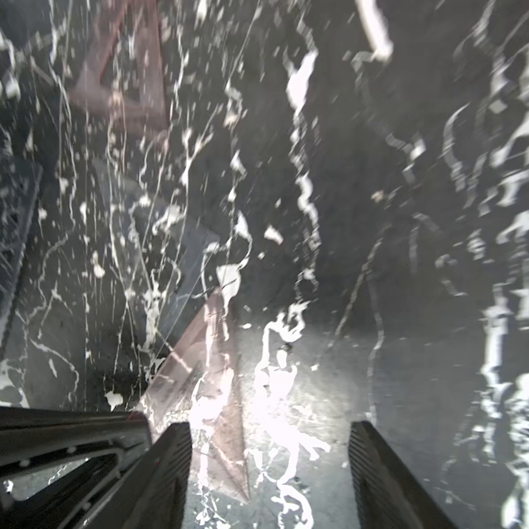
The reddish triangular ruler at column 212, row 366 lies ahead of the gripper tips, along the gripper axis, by 7 centimetres.
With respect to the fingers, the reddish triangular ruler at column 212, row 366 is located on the left.
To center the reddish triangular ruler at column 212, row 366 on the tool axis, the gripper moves 4 centimetres to the left and 4 centimetres down.
